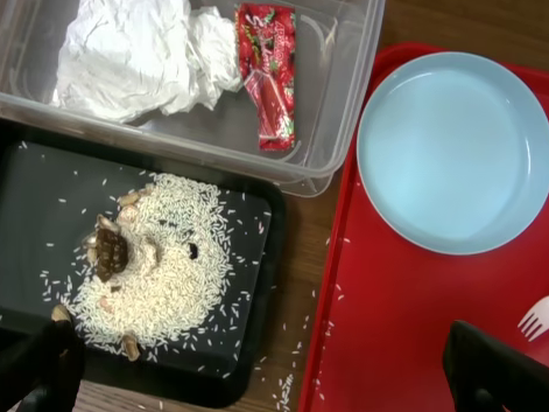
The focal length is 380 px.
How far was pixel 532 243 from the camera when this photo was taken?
364mm

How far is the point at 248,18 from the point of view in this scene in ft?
1.111

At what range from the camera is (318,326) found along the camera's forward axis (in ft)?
1.113

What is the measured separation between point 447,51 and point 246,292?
0.287 metres

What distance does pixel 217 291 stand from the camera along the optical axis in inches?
13.31

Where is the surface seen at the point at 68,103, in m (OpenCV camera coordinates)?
(-0.177, -0.088, 0.318)

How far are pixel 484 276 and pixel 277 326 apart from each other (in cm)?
20.0

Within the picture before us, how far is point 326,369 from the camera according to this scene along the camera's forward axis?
34.2cm

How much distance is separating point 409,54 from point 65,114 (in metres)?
0.307

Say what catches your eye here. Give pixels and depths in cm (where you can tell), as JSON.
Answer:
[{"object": "clear tub", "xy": [333, 125]}, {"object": "red wrapper", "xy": [269, 72], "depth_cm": 33.9}, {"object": "white napkin", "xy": [141, 61], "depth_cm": 32.6}]

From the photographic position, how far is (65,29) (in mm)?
341

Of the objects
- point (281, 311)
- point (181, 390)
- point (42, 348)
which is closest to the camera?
point (42, 348)

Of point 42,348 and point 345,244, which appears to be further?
point 345,244

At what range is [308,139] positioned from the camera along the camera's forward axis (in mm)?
351

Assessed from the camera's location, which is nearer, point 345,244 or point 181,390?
point 181,390

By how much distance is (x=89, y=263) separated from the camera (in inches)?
12.99

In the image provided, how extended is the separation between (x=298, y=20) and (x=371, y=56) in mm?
123

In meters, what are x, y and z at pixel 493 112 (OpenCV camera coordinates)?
(0.211, -0.090, 0.368)
